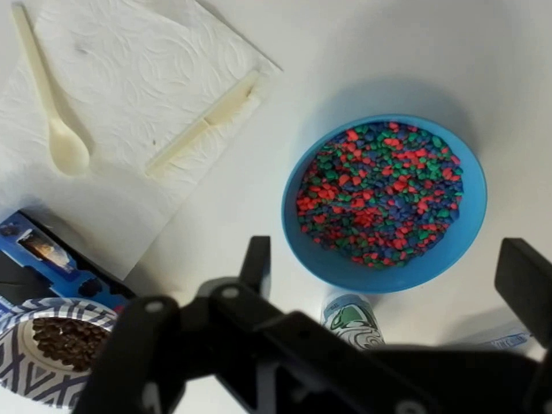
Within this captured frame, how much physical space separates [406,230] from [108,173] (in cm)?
29.1

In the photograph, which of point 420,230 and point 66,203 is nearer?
point 420,230

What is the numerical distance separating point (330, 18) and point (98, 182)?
0.873 feet

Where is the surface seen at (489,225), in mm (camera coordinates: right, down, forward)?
(223, 20, 428)

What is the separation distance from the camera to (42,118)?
39.4 centimetres

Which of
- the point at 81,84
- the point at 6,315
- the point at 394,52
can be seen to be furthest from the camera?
the point at 6,315

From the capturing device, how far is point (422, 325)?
0.503 meters

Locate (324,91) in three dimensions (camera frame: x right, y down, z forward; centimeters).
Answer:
(4.3, -10.2, 37.1)

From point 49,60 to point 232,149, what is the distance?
0.168 metres

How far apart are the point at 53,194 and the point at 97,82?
0.128m

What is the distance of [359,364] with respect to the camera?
0.261 feet

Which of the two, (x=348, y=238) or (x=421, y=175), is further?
(x=348, y=238)

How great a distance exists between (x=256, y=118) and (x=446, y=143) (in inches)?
6.60

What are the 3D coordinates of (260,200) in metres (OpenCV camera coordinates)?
(-0.015, -0.006, 0.427)

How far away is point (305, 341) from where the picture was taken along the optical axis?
88 millimetres

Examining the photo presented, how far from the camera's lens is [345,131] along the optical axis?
350mm

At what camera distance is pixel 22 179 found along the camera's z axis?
16.79 inches

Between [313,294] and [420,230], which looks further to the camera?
[313,294]

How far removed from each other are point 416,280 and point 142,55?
1.039 feet

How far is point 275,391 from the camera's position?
0.323 ft

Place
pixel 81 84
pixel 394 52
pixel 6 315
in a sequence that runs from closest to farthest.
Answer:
pixel 394 52 → pixel 81 84 → pixel 6 315

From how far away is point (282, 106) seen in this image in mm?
379

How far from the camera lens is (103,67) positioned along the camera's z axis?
37.0 centimetres
